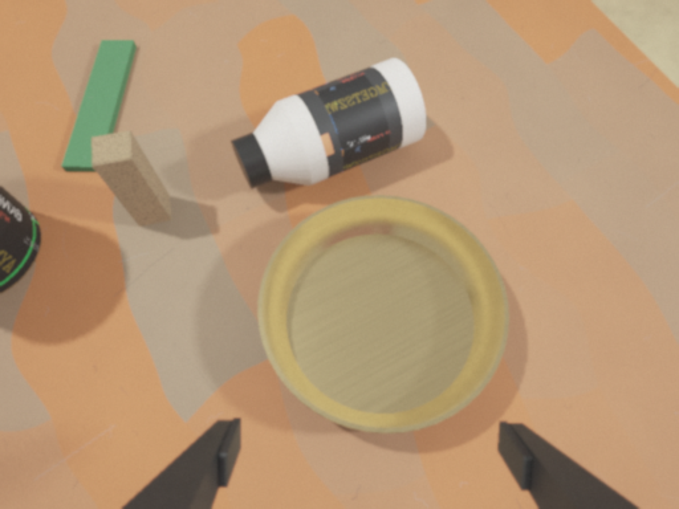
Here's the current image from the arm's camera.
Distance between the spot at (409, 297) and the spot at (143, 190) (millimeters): 155 mm
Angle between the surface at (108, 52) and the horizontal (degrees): 0 degrees
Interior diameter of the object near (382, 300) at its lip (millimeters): 119 mm
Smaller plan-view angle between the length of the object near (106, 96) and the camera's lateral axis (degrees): 89 degrees
